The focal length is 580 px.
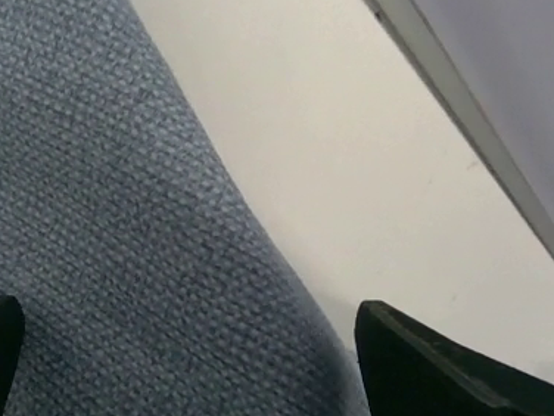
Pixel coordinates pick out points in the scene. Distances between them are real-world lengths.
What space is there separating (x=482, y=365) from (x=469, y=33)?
305 millimetres

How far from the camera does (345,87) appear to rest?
31.0 centimetres

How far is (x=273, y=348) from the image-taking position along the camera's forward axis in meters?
0.134

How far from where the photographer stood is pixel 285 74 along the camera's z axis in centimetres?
28.0

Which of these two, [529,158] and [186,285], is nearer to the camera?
[186,285]

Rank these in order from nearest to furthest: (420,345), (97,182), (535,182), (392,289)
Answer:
(420,345) < (97,182) < (392,289) < (535,182)

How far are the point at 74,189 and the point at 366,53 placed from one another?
0.705 ft

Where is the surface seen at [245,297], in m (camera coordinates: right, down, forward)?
(-0.007, 0.021, 0.135)

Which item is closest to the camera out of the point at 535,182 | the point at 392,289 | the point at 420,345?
the point at 420,345

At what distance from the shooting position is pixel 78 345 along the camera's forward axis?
0.464ft

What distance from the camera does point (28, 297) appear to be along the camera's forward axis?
0.145 meters

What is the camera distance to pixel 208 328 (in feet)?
0.444

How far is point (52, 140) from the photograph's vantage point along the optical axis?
14.3cm

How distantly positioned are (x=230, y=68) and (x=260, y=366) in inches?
6.31

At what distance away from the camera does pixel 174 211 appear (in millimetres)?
138

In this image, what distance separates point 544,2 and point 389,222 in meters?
0.140

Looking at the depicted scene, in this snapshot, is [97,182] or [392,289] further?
[392,289]

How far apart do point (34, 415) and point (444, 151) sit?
31.0cm

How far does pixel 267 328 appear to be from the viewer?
0.441ft

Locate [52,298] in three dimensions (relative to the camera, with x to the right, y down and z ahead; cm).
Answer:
(-5.9, 2.3, 14.5)

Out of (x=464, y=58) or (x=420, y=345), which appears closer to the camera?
(x=420, y=345)

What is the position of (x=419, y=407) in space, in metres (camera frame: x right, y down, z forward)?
(0.026, 0.037, 0.106)

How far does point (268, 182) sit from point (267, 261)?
0.148m
